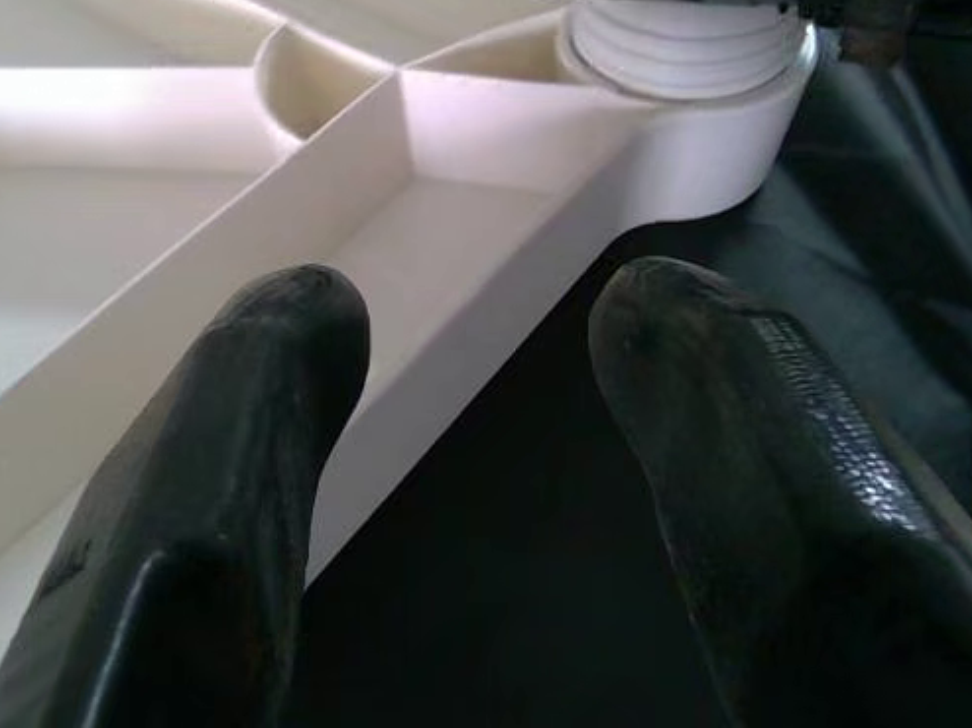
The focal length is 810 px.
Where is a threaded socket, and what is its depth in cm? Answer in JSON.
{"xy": [689, 50], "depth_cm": 15.5}
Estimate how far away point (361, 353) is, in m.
0.087
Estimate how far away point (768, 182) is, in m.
0.190
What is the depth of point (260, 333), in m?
0.075
